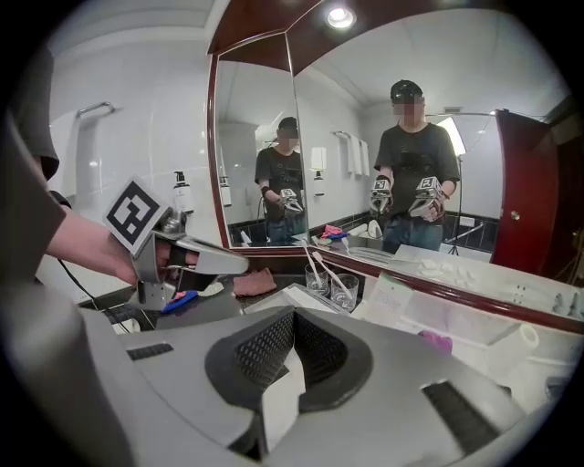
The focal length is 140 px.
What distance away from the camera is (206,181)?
498mm

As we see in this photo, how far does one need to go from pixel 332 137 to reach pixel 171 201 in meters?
1.17

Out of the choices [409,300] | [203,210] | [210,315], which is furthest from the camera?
[203,210]

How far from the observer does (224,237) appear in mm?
582

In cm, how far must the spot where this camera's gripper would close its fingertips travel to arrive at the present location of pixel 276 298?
32.4

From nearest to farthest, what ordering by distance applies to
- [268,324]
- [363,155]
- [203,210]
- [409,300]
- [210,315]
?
[268,324]
[409,300]
[210,315]
[203,210]
[363,155]

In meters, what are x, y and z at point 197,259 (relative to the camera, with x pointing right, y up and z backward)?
(-0.113, -0.027, -0.142)

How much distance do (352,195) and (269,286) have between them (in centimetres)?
118.1

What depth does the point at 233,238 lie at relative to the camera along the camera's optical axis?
0.59 m

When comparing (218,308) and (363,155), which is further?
(363,155)

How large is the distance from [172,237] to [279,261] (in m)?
0.47

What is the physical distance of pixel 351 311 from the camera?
360 mm

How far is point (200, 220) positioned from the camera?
1.683 ft

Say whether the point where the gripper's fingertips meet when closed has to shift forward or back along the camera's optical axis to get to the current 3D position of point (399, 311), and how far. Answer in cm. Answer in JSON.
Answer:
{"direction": "forward", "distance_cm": 12.4}

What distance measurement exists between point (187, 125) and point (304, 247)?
0.70 metres

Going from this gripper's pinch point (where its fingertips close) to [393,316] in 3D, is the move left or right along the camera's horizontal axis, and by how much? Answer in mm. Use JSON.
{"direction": "right", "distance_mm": 228}

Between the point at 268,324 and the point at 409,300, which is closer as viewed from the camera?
the point at 268,324

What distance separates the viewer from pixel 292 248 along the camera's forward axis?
545mm

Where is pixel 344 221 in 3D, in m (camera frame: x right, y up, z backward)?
(0.477, 0.148, -1.239)

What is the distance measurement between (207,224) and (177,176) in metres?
0.23

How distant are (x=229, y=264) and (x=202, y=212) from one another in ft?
1.57

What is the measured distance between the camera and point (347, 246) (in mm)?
486

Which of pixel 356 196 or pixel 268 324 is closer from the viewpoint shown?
pixel 268 324

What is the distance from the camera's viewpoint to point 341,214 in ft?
3.90

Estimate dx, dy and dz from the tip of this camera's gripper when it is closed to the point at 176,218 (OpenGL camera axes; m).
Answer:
(-0.158, 0.079, -0.052)

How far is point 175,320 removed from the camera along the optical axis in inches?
13.24

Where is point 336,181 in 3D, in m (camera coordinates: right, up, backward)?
(0.351, 0.453, -1.060)
